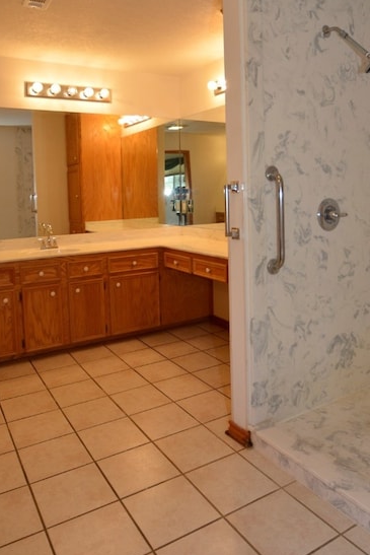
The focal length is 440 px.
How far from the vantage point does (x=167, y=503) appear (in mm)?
1926

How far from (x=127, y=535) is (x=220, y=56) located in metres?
3.45

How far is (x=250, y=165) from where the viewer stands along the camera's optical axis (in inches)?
79.9

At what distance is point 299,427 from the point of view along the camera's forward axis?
2316 millimetres

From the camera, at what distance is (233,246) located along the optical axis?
2172 millimetres

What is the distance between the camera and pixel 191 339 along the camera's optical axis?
3.87 metres

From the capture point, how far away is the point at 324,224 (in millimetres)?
2343

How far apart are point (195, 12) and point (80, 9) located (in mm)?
741

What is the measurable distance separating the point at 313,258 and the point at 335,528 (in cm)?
118

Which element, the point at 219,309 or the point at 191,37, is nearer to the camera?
the point at 191,37

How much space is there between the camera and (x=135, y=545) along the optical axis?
1.73 meters

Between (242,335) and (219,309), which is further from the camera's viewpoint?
(219,309)

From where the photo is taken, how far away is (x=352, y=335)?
260 cm

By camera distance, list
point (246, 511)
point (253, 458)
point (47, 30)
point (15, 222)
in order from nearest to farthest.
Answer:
1. point (246, 511)
2. point (253, 458)
3. point (47, 30)
4. point (15, 222)

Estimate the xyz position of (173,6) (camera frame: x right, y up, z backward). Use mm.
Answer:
(-70, 1724, -2563)

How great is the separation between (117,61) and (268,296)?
105 inches

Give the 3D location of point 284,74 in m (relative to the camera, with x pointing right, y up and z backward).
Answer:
(0.50, 1.02, -2.07)

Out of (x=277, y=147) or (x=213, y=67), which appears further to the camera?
(x=213, y=67)

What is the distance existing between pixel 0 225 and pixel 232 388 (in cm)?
244

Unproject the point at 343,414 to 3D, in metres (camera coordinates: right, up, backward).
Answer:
(0.83, -0.70, -2.44)

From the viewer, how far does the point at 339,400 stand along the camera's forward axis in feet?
8.47

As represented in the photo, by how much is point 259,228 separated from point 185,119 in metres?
2.41

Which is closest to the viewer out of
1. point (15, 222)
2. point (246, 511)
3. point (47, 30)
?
point (246, 511)
